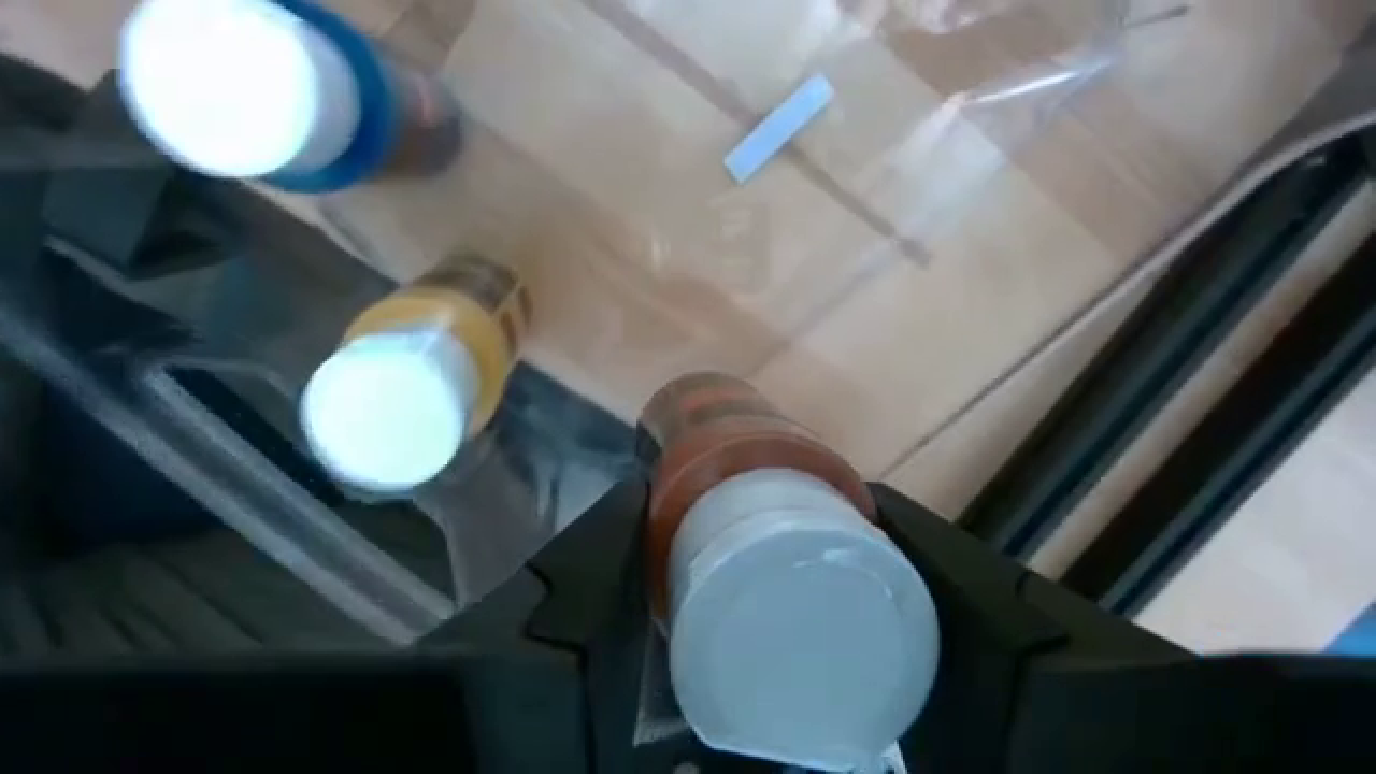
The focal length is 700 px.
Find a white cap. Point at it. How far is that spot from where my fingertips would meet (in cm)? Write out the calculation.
Where the fingertips would meet: at (755, 508), depth ~ 10.9 cm
White cap: at (805, 635), depth ~ 6.6 cm
Forward = object depth - fingertip depth = 6.6 - 10.9 = -4.3 cm
Right of the fingertips ~ 0.1 cm
Down from the fingertips ~ 0.5 cm
Straight-line distance = sqrt(forward**2 + right**2 + down**2) = sqrt((-4.3)**2 + 0.1**2 + 0.5**2) = 4.3 cm
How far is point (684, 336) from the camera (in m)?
0.231
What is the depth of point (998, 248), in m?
0.234
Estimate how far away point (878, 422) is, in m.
0.250
